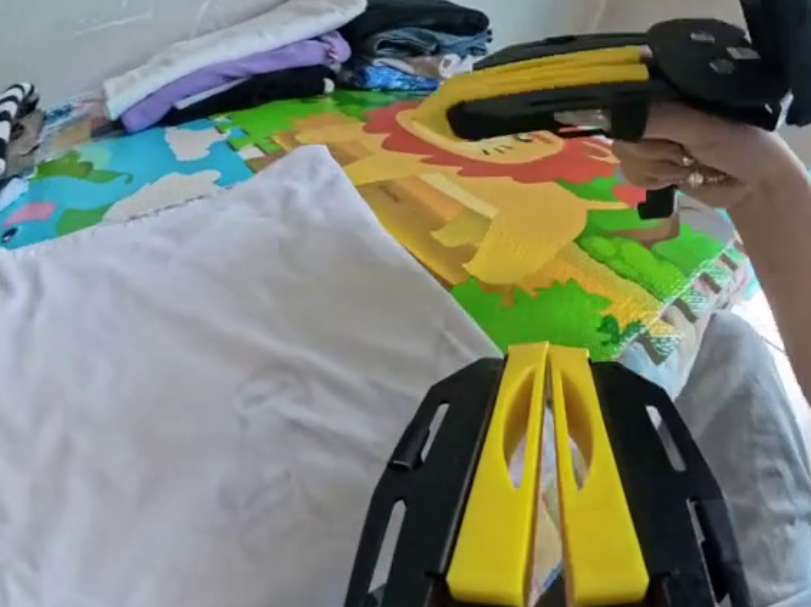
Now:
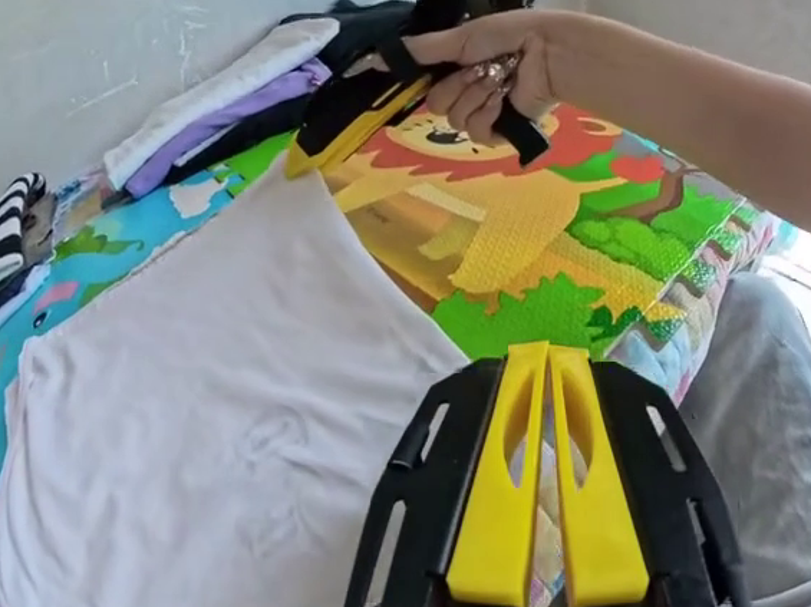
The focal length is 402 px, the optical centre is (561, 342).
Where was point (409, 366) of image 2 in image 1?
[428, 339]
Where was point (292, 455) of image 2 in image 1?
[291, 414]
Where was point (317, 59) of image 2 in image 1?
[338, 33]
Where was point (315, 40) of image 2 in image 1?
[339, 14]
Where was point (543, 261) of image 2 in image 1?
[554, 266]
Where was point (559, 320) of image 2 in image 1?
[570, 322]
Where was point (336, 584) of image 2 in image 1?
[337, 563]
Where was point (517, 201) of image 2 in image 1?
[527, 206]
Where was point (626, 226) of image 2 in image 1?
[629, 246]
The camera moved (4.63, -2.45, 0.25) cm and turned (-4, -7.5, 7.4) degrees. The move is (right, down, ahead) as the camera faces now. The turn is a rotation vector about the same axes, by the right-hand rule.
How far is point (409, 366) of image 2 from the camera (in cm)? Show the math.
In image 1: (428, 339)
Lens distortion: small
Without the rotation = (428, 339) rotated by (4, 7.5, -7.4) degrees = (483, 325)
Disparity in x = 483 − 409 = 74 px
Pixels from centre = 483 − 561 = -78 px
Depth = (focal length × move right − pixels from centre × move ahead) / disparity = (402 × 4.63 − (-78) × 0.25) / 74 = (1861.26 − (-19.5)) / 74 = 1880.76 / 74 = 25.4 cm
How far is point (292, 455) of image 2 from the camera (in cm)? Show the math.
In image 1: (291, 414)
Lens distortion: too large to triangulate
Depth ≈ 20.0 cm
